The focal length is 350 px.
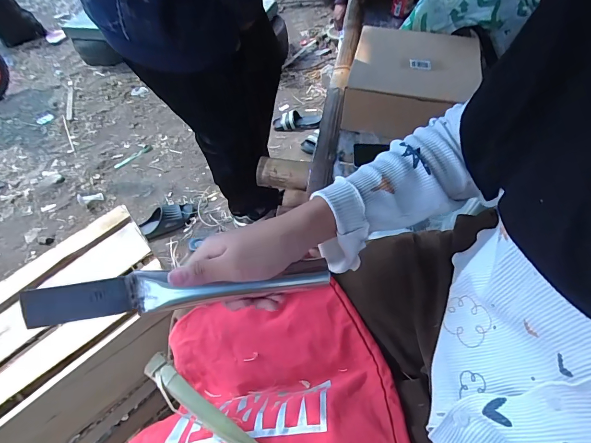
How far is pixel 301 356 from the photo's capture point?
40.3 cm

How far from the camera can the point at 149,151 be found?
165.1cm

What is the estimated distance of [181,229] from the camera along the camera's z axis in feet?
4.283

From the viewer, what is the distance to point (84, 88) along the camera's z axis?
2081 mm

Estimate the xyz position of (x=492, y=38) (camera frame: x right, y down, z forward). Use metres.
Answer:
(0.451, -0.418, 0.788)

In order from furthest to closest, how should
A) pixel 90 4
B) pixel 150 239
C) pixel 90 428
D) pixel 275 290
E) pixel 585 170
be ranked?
pixel 150 239, pixel 90 428, pixel 90 4, pixel 275 290, pixel 585 170

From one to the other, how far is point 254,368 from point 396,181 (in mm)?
278

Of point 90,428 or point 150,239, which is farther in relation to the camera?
point 150,239

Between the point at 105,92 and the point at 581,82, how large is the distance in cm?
235.7

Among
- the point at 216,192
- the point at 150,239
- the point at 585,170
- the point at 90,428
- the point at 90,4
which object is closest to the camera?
the point at 585,170

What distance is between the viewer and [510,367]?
0.885ft

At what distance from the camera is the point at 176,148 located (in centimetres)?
166.6

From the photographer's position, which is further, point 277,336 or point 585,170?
point 277,336

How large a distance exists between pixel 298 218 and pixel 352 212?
0.171ft

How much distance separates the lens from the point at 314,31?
2.308 m

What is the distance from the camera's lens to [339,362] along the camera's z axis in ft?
1.312

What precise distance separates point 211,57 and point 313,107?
1232 millimetres

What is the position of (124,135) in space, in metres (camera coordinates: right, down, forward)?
(-0.875, -0.442, 1.772)

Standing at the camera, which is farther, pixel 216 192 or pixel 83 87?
pixel 83 87

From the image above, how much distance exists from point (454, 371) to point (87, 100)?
2.325 meters

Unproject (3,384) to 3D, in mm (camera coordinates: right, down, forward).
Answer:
(-477, 267, 564)

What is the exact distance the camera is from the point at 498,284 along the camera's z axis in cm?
26.5

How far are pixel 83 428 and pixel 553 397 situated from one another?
79.7cm
